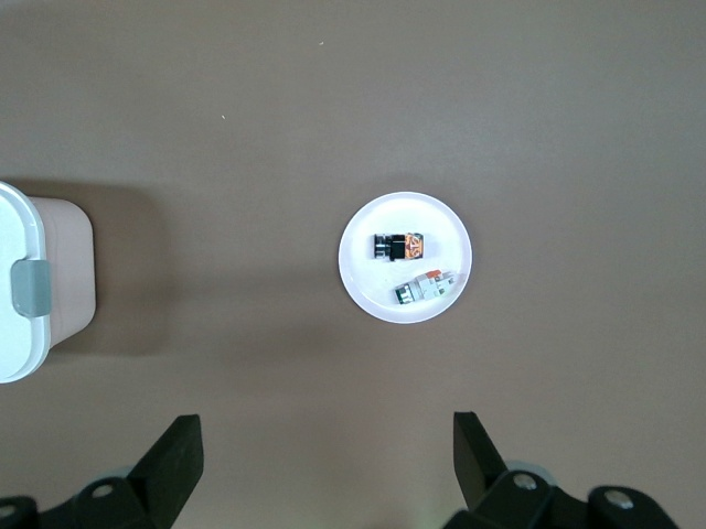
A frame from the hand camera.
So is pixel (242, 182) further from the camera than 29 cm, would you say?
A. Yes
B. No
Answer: A. Yes
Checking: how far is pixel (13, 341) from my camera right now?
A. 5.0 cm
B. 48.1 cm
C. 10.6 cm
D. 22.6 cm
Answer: B. 48.1 cm
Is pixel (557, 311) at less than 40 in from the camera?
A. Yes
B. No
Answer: A. Yes
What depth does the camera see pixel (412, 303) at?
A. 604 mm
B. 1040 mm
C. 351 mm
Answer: A. 604 mm
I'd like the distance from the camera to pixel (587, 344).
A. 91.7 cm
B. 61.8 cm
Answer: B. 61.8 cm
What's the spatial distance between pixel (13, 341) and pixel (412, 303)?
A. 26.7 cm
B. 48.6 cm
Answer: B. 48.6 cm
